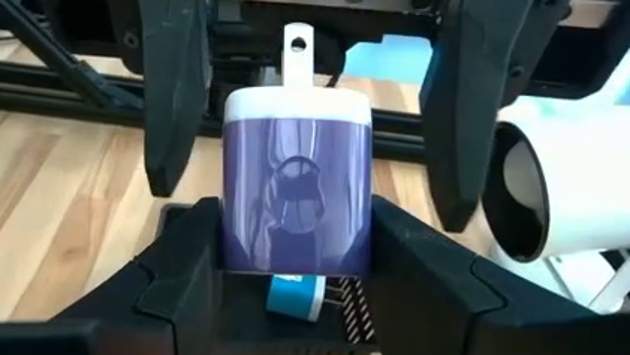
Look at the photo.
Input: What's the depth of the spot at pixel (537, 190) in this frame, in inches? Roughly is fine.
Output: The depth is 15 inches.
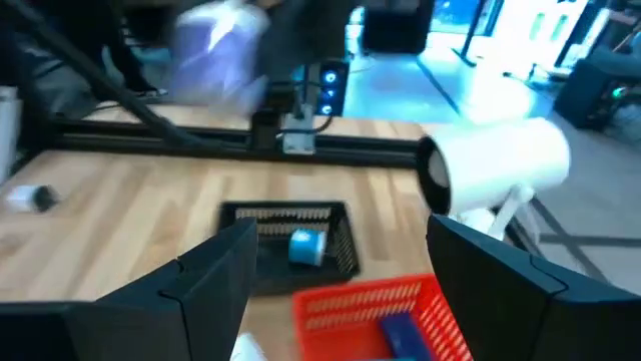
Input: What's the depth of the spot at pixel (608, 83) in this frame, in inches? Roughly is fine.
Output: The depth is 95 inches.
